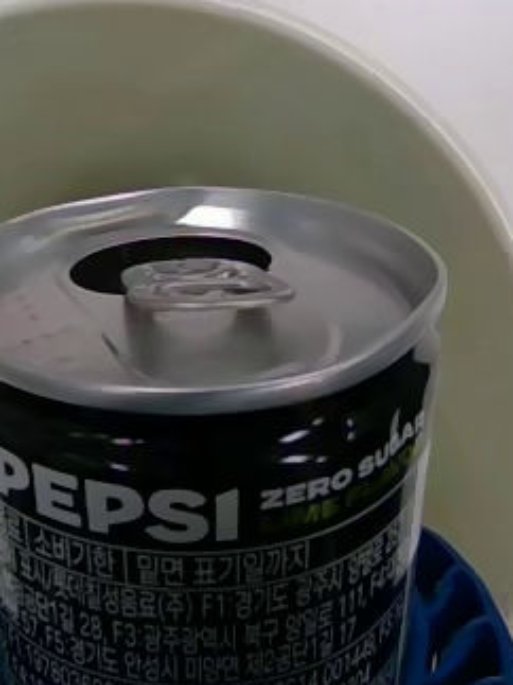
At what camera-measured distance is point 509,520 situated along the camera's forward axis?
220 mm

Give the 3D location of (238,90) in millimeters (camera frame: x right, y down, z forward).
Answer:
(-5, -75, 243)

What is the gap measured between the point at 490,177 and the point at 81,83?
28.6cm

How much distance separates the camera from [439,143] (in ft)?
0.71

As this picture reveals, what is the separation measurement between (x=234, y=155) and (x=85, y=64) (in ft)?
0.22

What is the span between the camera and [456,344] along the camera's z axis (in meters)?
0.24

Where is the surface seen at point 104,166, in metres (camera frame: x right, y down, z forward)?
(-0.055, -0.064, 0.295)

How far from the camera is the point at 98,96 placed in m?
0.25

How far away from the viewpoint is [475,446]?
240 mm

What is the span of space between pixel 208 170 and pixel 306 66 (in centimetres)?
8.0

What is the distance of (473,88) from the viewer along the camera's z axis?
1.521ft

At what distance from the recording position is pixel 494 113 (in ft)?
1.52

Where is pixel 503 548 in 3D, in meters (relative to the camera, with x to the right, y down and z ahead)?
(0.061, 0.051, 0.218)

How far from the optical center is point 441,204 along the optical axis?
9.03 inches

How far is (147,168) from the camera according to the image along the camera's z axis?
300 millimetres
